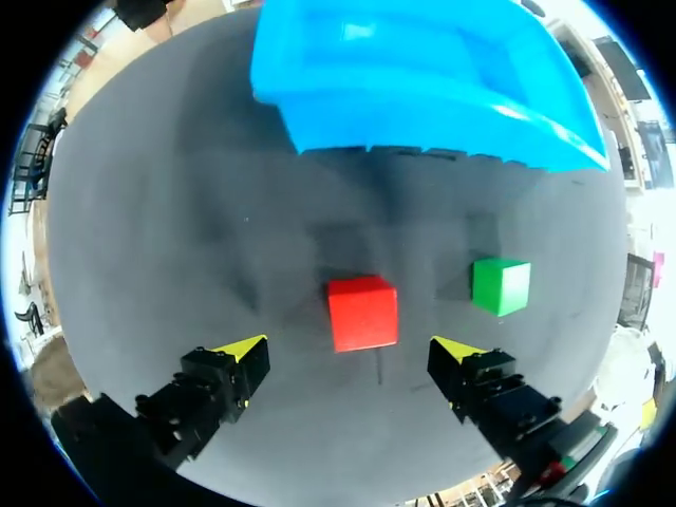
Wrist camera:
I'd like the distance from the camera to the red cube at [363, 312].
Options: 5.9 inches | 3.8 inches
3.8 inches

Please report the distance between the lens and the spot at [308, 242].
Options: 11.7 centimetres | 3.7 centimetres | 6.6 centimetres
11.7 centimetres

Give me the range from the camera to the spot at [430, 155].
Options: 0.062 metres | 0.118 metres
0.118 metres

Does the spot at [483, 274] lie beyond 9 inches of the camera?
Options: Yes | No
No

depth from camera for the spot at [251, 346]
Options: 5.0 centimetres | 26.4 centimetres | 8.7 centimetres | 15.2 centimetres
8.7 centimetres

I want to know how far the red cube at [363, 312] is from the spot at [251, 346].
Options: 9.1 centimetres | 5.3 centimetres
5.3 centimetres

